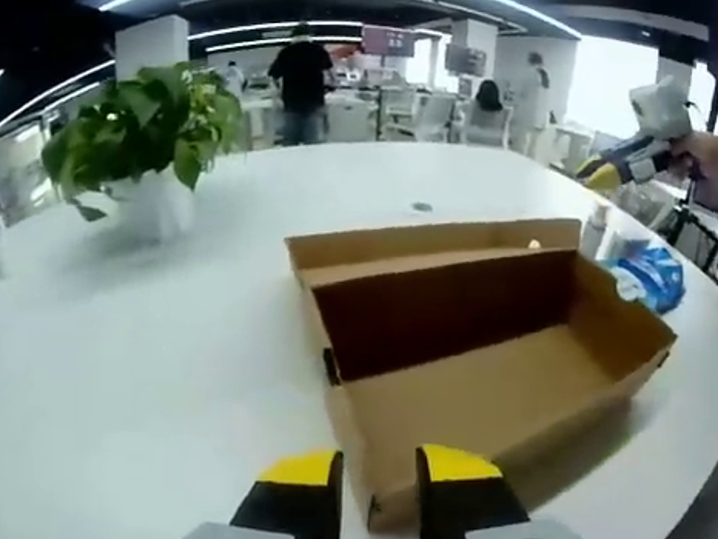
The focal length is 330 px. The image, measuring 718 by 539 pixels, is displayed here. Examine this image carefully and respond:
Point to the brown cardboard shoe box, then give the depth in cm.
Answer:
(490, 368), 27.5 cm

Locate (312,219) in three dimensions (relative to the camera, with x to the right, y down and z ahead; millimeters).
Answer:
(-78, -84, 536)

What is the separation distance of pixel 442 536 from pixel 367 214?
521 millimetres

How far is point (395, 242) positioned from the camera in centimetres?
40.7

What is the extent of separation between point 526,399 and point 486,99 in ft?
10.511

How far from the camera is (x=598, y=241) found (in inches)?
15.22

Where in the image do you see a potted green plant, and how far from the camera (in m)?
[147,139], 0.361 m

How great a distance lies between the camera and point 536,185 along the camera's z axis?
0.793 m

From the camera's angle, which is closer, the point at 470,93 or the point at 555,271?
the point at 555,271

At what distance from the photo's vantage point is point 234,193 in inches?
25.71

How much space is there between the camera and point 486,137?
3.034 meters

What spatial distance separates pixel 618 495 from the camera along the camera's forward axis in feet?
0.494

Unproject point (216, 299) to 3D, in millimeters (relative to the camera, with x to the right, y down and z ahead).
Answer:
(-169, 32, 359)

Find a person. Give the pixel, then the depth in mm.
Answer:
(301, 77), 2338 mm

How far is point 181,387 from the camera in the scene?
0.827ft

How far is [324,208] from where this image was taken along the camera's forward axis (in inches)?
22.59

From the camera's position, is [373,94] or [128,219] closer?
[128,219]

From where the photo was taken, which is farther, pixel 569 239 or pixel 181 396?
pixel 569 239

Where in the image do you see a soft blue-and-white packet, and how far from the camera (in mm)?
(654,274), 358 mm

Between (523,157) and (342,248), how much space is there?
3.467 ft

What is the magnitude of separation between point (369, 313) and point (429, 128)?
2.628m

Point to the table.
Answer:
[76, 399]
